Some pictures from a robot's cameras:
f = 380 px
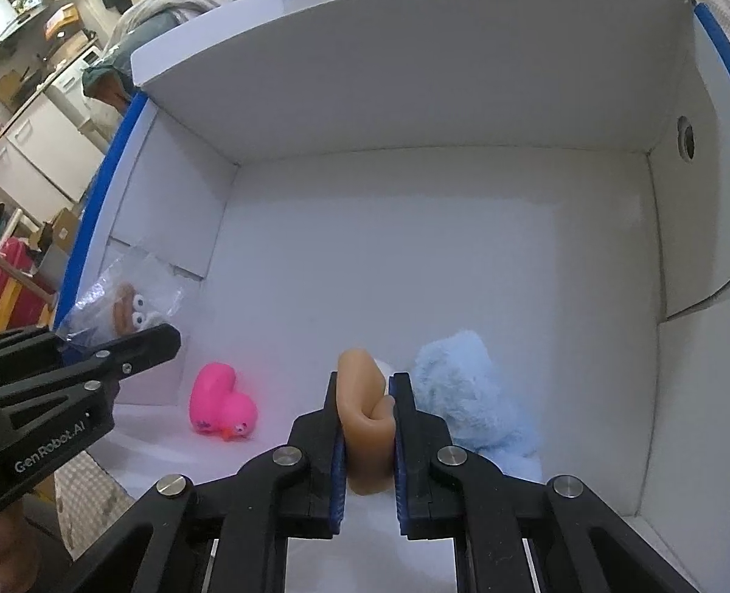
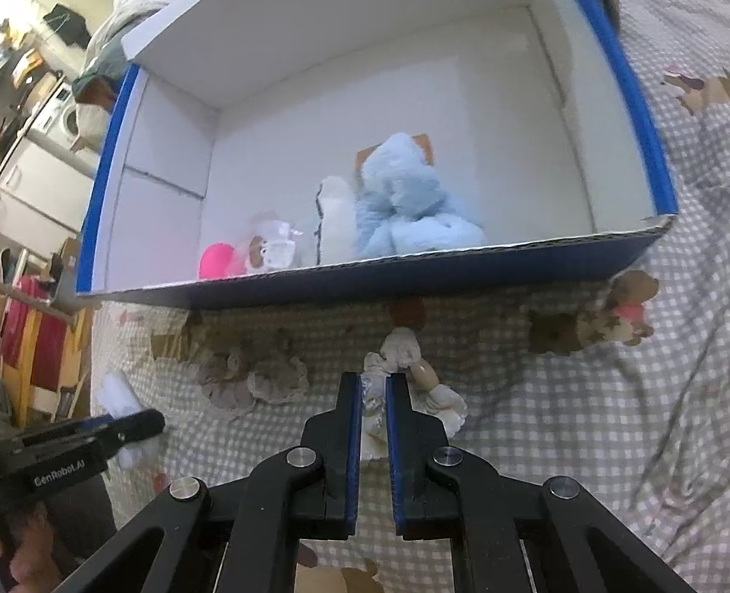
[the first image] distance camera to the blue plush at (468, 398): 14.0 centimeters.
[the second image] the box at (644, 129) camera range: 7.7 centimeters.
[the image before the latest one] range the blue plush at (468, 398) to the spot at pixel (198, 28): 34.5 centimeters.
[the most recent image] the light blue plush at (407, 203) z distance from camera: 19.3 centimeters.
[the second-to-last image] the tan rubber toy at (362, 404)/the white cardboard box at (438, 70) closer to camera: The tan rubber toy.
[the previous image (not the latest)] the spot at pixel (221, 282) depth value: 28.2 centimeters.
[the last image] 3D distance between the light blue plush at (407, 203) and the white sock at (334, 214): 4.5 centimeters.
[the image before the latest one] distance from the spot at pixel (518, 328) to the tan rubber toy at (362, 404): 12.5 centimeters.
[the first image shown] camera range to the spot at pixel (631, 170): 17.7 centimeters.
